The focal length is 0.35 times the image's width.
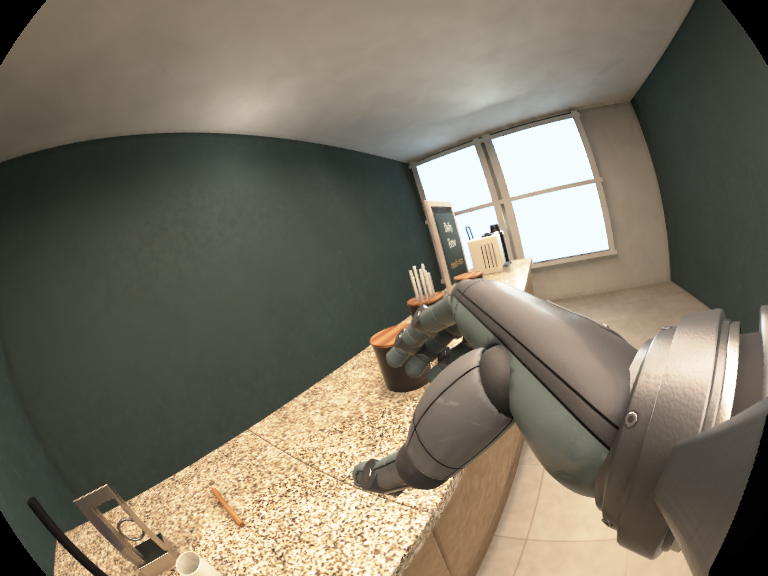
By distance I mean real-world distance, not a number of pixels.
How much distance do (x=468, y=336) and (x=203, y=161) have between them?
2224mm

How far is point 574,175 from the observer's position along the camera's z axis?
9.225 feet

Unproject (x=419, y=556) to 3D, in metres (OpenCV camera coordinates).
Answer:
(0.077, 0.580, 0.365)

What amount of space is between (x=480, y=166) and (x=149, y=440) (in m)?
4.72

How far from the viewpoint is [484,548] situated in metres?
0.67

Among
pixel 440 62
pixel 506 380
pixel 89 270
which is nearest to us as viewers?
pixel 506 380

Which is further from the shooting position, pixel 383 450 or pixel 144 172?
pixel 144 172

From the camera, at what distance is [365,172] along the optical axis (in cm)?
318.7

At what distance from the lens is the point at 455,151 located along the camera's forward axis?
11.983 feet

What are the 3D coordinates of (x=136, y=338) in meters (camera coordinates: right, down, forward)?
(-1.473, 0.301, 1.088)

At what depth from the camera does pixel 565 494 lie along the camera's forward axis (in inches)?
32.96

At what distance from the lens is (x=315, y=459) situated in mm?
578

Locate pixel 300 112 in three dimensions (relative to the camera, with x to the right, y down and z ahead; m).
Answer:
(-0.701, -1.474, 1.836)

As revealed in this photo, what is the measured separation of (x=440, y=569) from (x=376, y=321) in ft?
8.43

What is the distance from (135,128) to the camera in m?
1.01

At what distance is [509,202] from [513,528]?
3.75 metres

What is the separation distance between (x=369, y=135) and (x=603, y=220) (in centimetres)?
330.7

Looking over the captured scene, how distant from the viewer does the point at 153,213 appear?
1.24 meters

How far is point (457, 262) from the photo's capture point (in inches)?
80.87

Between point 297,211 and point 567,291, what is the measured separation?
3.81 m

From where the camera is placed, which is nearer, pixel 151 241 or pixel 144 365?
pixel 144 365

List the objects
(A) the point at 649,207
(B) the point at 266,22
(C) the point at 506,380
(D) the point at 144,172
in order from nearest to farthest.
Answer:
1. (C) the point at 506,380
2. (B) the point at 266,22
3. (D) the point at 144,172
4. (A) the point at 649,207

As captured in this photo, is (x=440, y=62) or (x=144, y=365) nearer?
(x=144, y=365)
